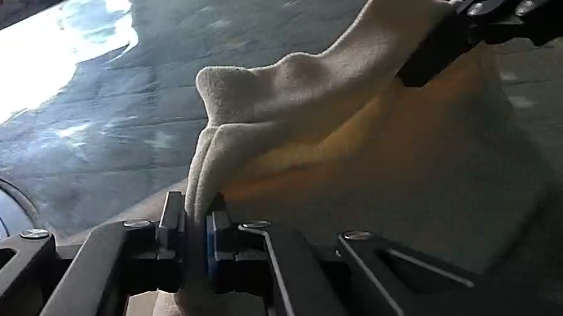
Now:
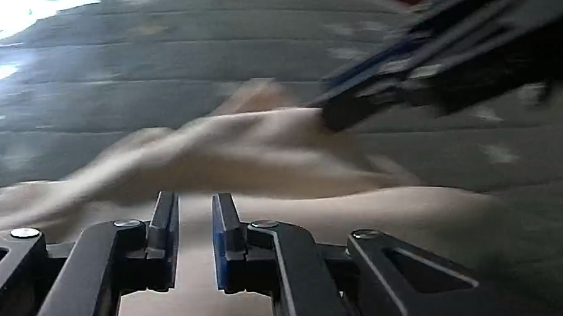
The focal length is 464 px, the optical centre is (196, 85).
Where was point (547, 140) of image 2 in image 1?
[552, 89]
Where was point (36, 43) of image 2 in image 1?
[143, 62]
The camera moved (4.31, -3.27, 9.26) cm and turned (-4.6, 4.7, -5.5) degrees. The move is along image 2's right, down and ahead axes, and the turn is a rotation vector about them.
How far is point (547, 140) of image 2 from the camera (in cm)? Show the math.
Match in image 1: (552, 89)
Lens distortion: too large to triangulate
Depth by eye ≈ 25.2 cm
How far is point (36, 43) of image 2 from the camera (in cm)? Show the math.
Match in image 1: (143, 62)
Lens distortion: too large to triangulate
Depth by eye ≈ 35.7 cm
